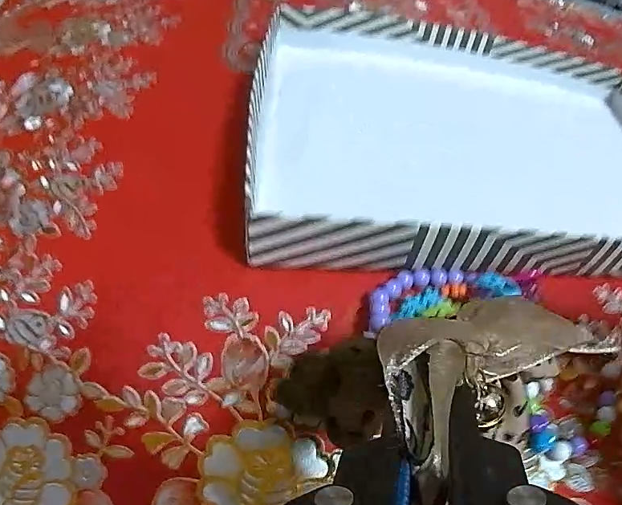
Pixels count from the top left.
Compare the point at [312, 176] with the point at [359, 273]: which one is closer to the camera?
The point at [359, 273]
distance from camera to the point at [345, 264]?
Approx. 23.9 cm
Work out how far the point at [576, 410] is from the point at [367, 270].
Approx. 12.5 cm
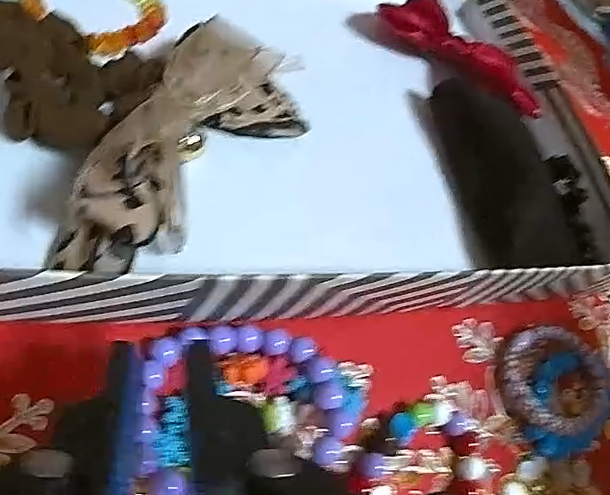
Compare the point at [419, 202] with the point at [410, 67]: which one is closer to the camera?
The point at [419, 202]
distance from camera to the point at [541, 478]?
Approx. 20.4 cm
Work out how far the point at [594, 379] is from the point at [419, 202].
Approx. 12.7 cm
